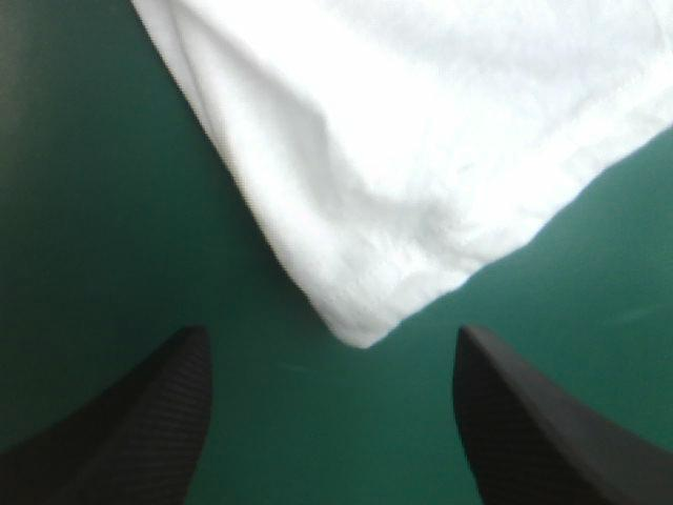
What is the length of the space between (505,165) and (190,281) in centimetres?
9.3

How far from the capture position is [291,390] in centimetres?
15.9

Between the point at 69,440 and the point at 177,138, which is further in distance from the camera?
the point at 177,138

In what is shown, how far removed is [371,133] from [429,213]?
28 millimetres

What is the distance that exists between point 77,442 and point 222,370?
0.081 metres

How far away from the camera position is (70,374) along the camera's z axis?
0.471 ft

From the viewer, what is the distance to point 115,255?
0.450 feet

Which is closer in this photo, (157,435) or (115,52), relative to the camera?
(157,435)

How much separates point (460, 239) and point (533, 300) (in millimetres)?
40

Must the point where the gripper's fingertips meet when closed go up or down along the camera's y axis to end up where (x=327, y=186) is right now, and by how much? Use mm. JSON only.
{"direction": "up", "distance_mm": 42}

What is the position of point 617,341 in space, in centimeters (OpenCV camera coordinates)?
(9.6, 3.9, 17.8)

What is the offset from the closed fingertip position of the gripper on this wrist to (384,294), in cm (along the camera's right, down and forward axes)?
(1.3, -1.3, 2.3)

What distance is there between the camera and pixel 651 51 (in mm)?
148

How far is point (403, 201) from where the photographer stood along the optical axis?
142mm

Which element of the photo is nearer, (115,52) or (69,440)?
(69,440)

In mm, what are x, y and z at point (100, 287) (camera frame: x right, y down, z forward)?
(-61, 16, 139)

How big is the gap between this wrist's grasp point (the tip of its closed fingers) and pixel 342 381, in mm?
45

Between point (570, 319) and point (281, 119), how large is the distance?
0.116 m

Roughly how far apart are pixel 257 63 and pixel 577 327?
5.20 inches

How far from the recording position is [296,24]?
0.126 m

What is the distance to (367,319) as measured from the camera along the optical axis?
0.142 meters

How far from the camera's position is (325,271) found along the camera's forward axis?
13.8cm

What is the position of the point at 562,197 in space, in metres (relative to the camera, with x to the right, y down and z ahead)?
(0.066, -0.008, 0.151)

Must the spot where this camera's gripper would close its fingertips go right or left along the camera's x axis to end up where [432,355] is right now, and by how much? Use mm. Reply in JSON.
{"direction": "right", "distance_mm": 30}

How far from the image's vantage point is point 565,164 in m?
0.150
